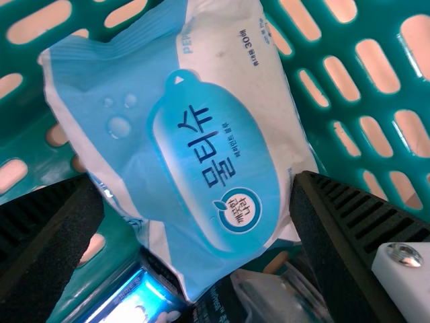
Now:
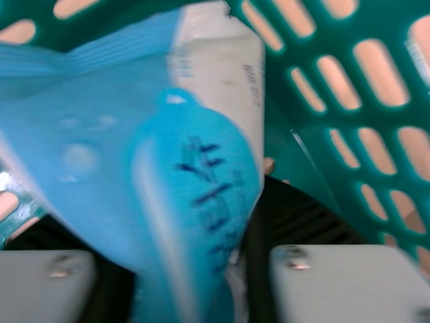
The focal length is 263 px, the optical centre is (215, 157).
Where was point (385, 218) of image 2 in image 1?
[387, 202]
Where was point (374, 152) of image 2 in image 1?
[374, 138]
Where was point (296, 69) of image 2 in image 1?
[303, 71]
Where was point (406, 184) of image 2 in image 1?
[403, 163]
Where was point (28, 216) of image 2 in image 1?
hidden
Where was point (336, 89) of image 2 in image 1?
[339, 84]
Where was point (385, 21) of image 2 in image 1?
[378, 23]
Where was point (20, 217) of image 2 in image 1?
hidden
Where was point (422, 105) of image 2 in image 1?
[412, 90]
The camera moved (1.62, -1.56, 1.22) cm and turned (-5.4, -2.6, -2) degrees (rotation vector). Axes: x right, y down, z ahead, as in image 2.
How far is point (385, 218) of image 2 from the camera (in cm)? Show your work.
Match in image 1: (387, 202)
Lens distortion: small
Without the rotation = (387, 202) rotated by (5.4, 2.6, 2) degrees = (401, 184)
Disparity in y = 184 - 218 = -34 px
Pixels from centre = 184 - 157 = 27 px
Depth = (focal length * move down - pixels from centre * move ahead) / disparity = (263 * (-1.56) - 27 * 1.22) / (-34) = (-410.28 - 32.94) / (-34) = -443.22 / (-34) = 13.0 cm
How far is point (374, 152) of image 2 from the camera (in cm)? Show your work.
Match in image 1: (374, 138)
Lens distortion: small
Without the rotation = (374, 138) rotated by (5.4, 2.6, 2) degrees = (394, 118)
Disparity in y = 118 - 152 = -34 px
Pixels from centre = 118 - 157 = -39 px
Depth = (focal length * move down - pixels from centre * move ahead) / disparity = (263 * (-1.56) - (-39) * 1.22) / (-34) = (-410.28 - (-47.58)) / (-34) = -362.7 / (-34) = 10.7 cm
